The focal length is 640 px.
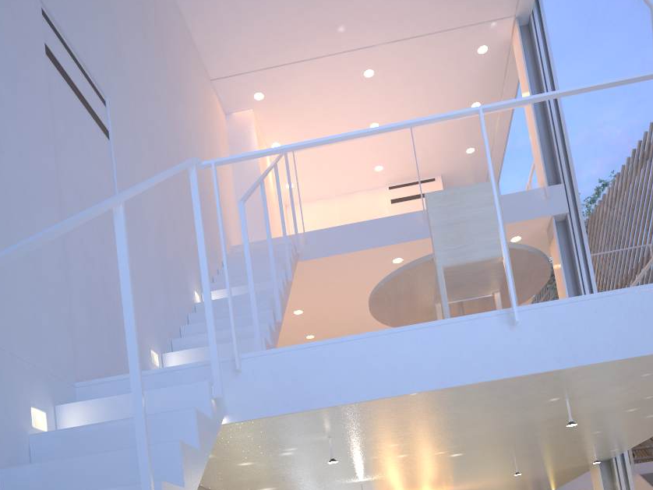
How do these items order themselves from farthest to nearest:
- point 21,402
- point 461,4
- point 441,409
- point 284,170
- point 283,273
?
point 284,170 > point 461,4 > point 283,273 > point 441,409 > point 21,402

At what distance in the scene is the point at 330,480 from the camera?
2.52 m

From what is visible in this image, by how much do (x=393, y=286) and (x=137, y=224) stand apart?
909 millimetres

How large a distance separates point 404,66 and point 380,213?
46.9 inches

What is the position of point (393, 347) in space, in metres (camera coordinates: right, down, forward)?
(0.16, 0.23, 1.54)

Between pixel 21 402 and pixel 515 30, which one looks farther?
pixel 515 30

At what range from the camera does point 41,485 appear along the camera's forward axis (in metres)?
1.17

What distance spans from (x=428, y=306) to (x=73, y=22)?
136 cm

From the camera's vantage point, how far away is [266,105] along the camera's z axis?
4.58m

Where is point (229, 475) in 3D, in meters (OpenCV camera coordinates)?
(-0.35, 0.76, 2.13)

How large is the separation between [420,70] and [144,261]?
2641mm

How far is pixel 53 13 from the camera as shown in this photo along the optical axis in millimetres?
2185

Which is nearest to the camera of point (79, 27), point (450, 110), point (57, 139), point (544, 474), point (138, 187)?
point (138, 187)

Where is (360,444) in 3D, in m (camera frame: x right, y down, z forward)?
(0.10, 0.59, 1.94)

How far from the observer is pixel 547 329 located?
4.95 ft

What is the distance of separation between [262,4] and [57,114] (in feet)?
7.06

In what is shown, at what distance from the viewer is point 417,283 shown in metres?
2.15

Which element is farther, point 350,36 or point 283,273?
point 350,36

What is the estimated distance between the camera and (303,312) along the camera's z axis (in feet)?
14.3

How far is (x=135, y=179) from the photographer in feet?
8.25

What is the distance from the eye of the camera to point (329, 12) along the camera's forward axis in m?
4.06

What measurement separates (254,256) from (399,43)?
1.56 meters

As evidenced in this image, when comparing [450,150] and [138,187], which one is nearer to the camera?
[138,187]
